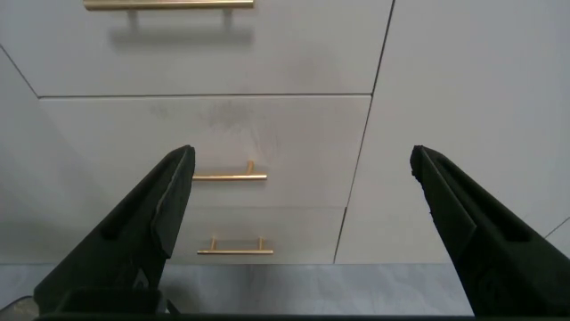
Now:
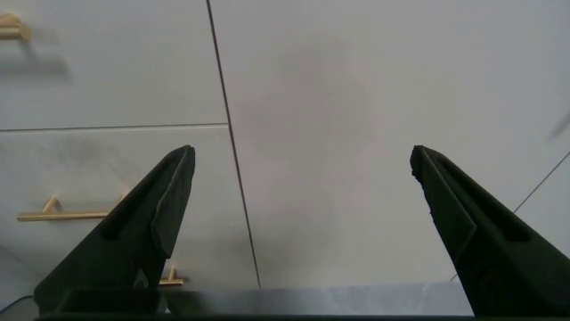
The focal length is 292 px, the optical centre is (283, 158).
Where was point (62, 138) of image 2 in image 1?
[222, 103]
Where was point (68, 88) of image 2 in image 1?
[246, 56]
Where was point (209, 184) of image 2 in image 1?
[327, 149]
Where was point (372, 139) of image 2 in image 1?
[479, 106]
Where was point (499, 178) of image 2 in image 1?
out of view
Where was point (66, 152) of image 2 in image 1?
[219, 117]
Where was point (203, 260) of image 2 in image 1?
[289, 230]
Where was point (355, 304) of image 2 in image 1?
[420, 275]
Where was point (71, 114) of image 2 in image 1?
[238, 80]
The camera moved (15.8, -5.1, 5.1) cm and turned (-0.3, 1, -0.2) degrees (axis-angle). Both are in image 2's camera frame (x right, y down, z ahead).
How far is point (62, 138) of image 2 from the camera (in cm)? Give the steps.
Match in image 1: (222, 103)
Lens distortion: small
Without the rotation = (222, 103) rotated by (0.3, -1, 0.2) degrees = (217, 101)
Disparity in x = 217 - 62 = 155 px
Pixels from centre = 217 - 283 = -66 px
Depth = (focal length * move right - pixels from centre * move ahead) / disparity = (292 * 15.8 - (-66) * 5.1) / 155 = (4613.6 - (-336.6)) / 155 = 4950.2 / 155 = 31.9 cm
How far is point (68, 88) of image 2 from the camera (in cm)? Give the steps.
Match in image 1: (246, 56)
Lens distortion: small
Without the rotation = (246, 56) rotated by (0.3, -1, 0.2) degrees = (241, 54)
Disparity in x = 241 - 68 = 173 px
Pixels from centre = 241 - 283 = -42 px
Depth = (focal length * move right - pixels from centre * move ahead) / disparity = (292 * 15.8 - (-42) * 5.1) / 173 = (4613.6 - (-214.2)) / 173 = 4827.8 / 173 = 27.9 cm
